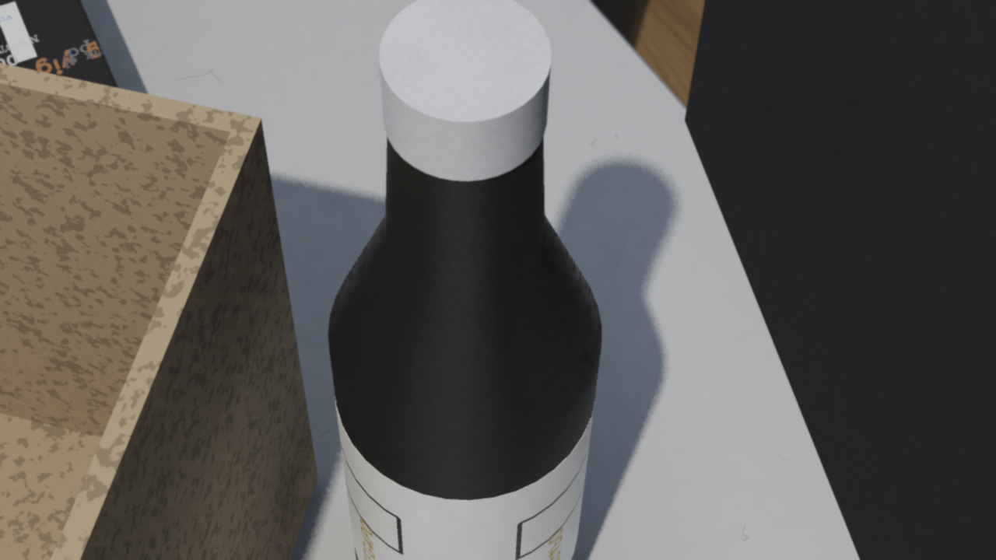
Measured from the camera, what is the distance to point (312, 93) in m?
0.593

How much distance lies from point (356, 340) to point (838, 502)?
129 millimetres

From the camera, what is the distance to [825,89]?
36.9 centimetres

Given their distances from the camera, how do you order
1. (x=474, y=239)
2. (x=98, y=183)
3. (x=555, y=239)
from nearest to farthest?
(x=474, y=239) → (x=555, y=239) → (x=98, y=183)

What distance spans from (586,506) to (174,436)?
0.597 feet

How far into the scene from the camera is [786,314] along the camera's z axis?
1.401ft

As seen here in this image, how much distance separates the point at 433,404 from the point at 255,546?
11.5 cm

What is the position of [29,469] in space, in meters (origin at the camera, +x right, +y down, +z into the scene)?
(-0.137, 0.055, 0.510)

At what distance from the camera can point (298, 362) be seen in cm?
45.6

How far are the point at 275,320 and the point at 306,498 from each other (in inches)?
3.86

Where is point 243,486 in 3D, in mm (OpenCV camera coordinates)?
(-62, 50, 426)

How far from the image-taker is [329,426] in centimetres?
52.4

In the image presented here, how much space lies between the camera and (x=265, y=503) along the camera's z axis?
454 mm

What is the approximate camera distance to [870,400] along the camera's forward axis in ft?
1.251

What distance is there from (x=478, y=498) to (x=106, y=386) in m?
0.147

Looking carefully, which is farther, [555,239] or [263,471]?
[263,471]

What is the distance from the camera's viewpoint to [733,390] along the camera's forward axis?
53.3 cm

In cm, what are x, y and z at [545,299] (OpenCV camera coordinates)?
(0.9, 0.4, 35.2)

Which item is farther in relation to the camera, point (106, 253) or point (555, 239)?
point (106, 253)

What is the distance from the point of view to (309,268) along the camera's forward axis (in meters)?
0.555

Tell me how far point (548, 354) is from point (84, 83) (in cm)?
11.6

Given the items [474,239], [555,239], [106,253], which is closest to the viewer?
[474,239]
